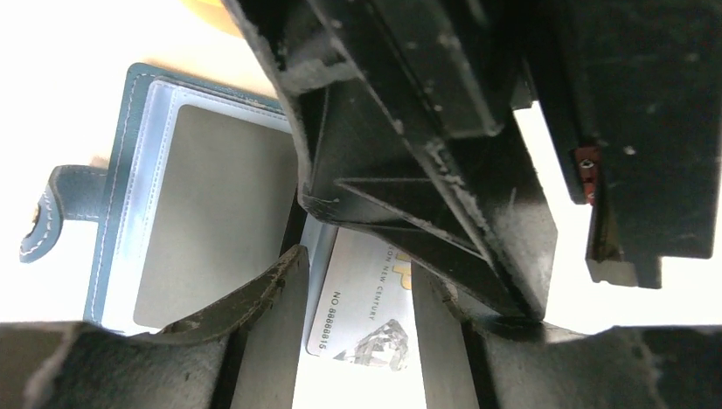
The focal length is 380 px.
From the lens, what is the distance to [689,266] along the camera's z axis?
0.18m

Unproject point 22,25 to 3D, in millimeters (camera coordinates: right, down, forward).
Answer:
(-118, -62, 132)

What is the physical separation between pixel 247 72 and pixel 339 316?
0.10 metres

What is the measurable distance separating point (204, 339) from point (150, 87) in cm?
11.3

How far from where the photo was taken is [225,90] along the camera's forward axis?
14.2 cm

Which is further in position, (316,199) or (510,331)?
(316,199)

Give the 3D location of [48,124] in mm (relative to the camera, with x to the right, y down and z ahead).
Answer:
(-114, -29, 138)

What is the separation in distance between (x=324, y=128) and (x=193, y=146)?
0.09 meters

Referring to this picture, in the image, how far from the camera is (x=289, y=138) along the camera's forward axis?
14.6 centimetres

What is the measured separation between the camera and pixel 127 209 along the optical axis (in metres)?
0.14

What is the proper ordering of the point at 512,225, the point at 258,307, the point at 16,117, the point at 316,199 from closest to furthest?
the point at 512,225 → the point at 258,307 → the point at 316,199 → the point at 16,117

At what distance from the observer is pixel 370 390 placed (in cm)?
17.0

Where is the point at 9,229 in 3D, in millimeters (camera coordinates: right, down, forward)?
(-131, 9, 141)

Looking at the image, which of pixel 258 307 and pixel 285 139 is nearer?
pixel 258 307

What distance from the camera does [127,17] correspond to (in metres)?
0.14

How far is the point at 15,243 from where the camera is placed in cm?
14.2

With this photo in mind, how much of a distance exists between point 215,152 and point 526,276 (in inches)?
4.76

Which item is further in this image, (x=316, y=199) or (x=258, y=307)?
(x=316, y=199)

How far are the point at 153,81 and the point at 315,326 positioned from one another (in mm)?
112

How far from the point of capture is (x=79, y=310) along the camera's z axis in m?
0.15

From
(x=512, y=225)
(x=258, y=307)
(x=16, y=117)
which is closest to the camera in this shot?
(x=512, y=225)

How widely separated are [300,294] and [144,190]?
0.245 ft

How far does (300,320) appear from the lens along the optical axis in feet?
0.41
